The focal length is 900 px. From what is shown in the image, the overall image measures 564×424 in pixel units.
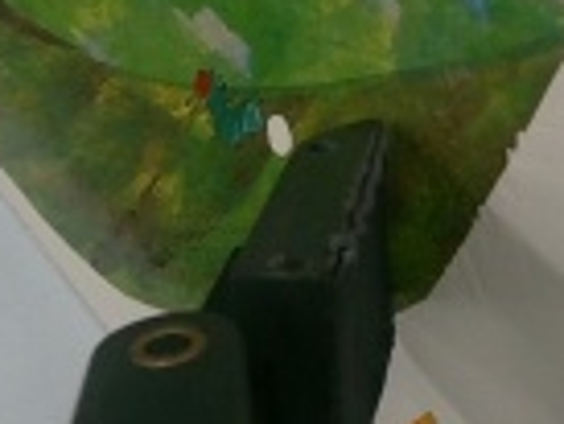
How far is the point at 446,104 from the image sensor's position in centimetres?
8.8

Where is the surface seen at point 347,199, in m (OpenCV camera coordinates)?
(0.006, -0.001, 0.083)

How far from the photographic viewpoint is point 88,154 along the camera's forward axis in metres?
0.173

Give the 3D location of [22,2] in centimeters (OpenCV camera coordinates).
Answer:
(-4.7, -3.9, 17.7)

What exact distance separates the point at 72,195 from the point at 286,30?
8.8 centimetres

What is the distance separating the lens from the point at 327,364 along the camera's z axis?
0.074m

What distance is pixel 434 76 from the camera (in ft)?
0.290

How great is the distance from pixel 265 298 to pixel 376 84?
1.24 inches

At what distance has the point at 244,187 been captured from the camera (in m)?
0.124

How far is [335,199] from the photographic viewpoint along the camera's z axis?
0.083 meters

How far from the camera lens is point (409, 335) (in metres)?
0.099

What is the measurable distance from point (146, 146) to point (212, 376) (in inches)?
3.41

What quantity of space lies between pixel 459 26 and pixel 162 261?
8.5cm

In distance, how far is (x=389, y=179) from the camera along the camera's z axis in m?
0.096

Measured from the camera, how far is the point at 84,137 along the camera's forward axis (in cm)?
17.2

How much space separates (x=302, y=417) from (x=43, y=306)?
130 mm

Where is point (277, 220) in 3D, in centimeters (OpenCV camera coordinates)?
(0.0, 0.1, 8.2)
